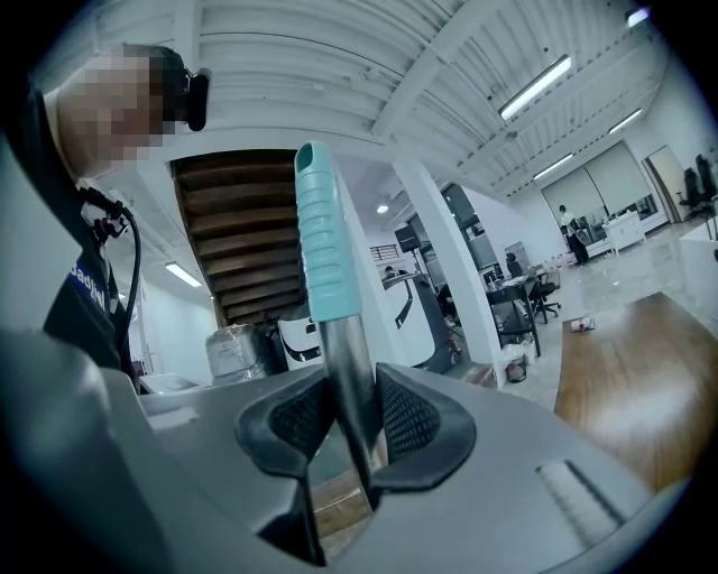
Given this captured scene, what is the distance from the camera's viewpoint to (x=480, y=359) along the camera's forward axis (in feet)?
4.341

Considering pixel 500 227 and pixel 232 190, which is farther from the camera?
pixel 500 227

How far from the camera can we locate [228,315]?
2.098 m

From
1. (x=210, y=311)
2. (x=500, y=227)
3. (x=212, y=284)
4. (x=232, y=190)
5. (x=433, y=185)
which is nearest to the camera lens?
(x=232, y=190)

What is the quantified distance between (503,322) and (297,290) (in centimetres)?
301.1

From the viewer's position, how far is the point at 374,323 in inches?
47.76

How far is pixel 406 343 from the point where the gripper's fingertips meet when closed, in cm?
146.9

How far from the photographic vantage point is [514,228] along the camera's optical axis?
438.5cm

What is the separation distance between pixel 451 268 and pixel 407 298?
506 mm

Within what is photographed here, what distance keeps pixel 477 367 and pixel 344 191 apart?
1972 mm

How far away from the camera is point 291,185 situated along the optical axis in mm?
1609

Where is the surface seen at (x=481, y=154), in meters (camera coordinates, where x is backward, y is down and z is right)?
(-2.022, -2.035, 2.001)

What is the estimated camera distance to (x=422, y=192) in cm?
154.1

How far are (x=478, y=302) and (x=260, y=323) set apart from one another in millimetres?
2817

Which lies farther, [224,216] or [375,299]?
[224,216]

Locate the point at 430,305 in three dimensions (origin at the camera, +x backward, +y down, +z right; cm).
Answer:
(-162.1, 27.1, 71.8)

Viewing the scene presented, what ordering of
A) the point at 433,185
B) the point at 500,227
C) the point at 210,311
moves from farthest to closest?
the point at 500,227 > the point at 210,311 > the point at 433,185

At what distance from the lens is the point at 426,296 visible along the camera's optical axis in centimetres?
164.7

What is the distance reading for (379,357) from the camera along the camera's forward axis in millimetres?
1243

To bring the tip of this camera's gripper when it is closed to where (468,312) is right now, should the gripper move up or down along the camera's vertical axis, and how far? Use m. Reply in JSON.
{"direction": "down", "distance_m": 0.259}

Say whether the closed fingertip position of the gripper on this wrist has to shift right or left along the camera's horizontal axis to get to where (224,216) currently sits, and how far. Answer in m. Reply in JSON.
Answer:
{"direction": "left", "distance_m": 1.396}

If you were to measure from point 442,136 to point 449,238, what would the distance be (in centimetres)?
159.1

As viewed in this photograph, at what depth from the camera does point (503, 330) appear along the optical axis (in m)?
1.623

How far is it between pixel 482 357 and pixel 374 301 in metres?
1.223

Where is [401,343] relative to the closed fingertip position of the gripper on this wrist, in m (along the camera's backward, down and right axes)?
(-1.023, 0.405, 0.303)

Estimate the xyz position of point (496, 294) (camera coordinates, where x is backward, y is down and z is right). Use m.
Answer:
(-1.586, 0.175, 1.535)
